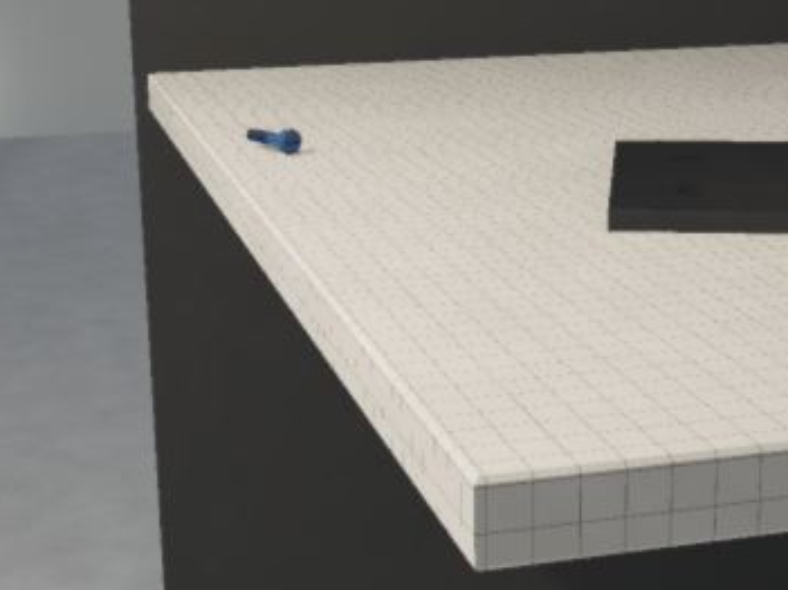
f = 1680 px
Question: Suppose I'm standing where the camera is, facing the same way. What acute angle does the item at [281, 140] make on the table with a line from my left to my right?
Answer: 48°.

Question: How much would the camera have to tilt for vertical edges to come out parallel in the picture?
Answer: 15°.

